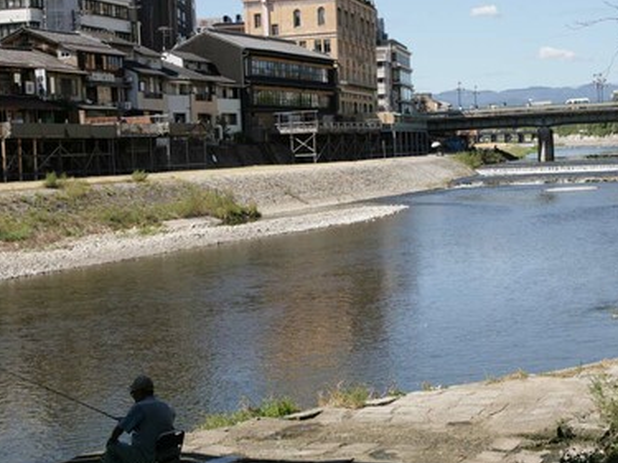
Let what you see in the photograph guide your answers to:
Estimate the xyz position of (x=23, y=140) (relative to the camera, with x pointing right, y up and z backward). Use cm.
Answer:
(-1760, 560, -5838)

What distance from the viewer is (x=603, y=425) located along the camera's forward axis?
36.3 feet

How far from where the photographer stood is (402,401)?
46.3ft

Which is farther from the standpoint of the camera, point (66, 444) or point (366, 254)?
point (366, 254)

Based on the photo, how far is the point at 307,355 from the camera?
2097 cm

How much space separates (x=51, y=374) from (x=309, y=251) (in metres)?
21.7

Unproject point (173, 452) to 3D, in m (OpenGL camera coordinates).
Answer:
(-1.29, -2.12, -9.10)

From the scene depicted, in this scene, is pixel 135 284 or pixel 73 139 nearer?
pixel 135 284

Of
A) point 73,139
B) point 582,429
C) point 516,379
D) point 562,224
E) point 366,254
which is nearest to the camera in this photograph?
point 582,429

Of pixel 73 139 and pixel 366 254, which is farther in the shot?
pixel 73 139

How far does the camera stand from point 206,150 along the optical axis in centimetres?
7746

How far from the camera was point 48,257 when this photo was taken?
128 ft

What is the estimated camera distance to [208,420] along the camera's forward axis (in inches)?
561

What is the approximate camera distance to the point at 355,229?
165 ft

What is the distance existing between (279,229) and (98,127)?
18.7 meters

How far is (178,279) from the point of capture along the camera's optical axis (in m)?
34.1

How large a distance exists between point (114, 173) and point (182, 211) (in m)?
13.8

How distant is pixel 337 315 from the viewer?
25769mm

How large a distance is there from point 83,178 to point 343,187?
2417 cm

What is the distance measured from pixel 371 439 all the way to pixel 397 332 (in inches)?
445

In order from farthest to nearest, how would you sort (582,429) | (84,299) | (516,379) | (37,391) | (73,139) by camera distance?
(73,139) > (84,299) > (37,391) > (516,379) > (582,429)

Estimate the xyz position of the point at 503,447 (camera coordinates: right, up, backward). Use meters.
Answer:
(2.27, -2.51, -10.97)

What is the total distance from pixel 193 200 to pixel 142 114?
956 inches
